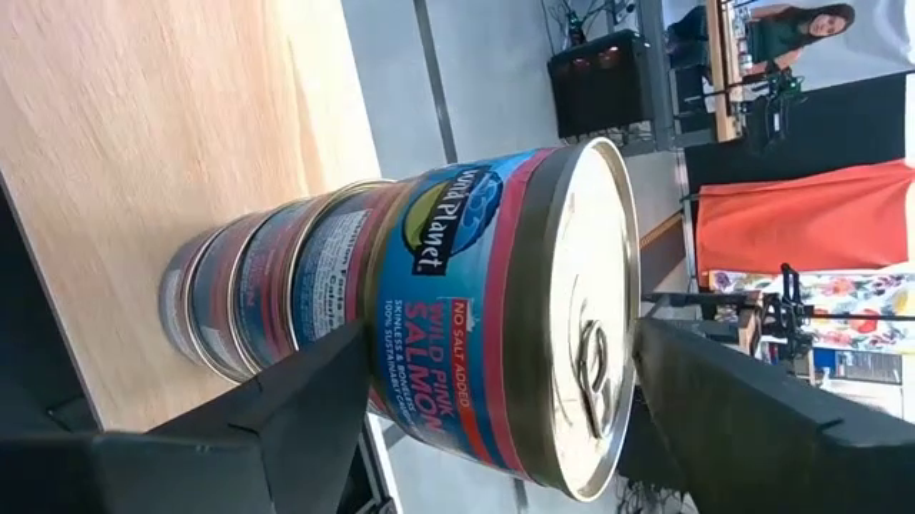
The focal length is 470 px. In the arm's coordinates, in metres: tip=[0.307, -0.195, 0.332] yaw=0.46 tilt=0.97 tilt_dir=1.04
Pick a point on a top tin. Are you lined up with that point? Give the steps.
Top tin: at (499, 309)
Where the gripper would land, going straight down: (511, 336)
Offset right in the image ≈ -0.015 m
Offset up in the image ≈ 0.006 m
Image right, in the arm's axes = (cos(yaw), sin(yaw)) = (cos(0.46), sin(0.46)) = (0.896, 0.444)
Image up, in the arm's axes = (-sin(yaw), cos(yaw)) = (-0.444, 0.896)
Move = offset right × image right + offset up × image up = -0.015 × (0.896, 0.444) + 0.006 × (-0.444, 0.896) = (-0.016, -0.001) m
Target = tip + move = (0.307, -0.195) + (-0.016, -0.001) = (0.291, -0.196) m
Length of the move = √((-0.016)² + (-0.001)²) = 0.016 m
Lined up (within 0.02 m)? 0.016 < 0.02, so yes
